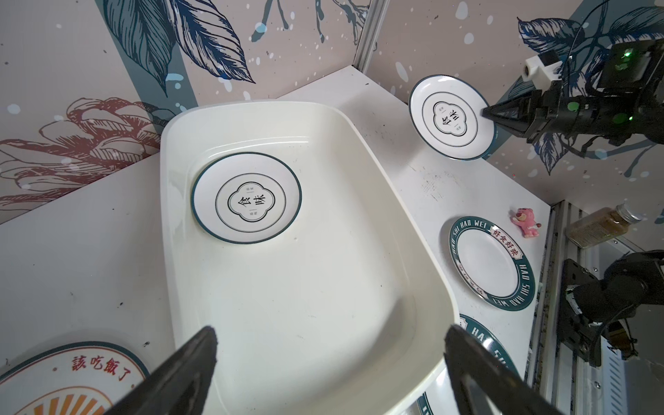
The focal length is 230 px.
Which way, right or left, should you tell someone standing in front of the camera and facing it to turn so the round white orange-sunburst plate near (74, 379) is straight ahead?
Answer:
right
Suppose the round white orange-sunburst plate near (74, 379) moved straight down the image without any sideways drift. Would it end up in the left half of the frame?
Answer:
yes
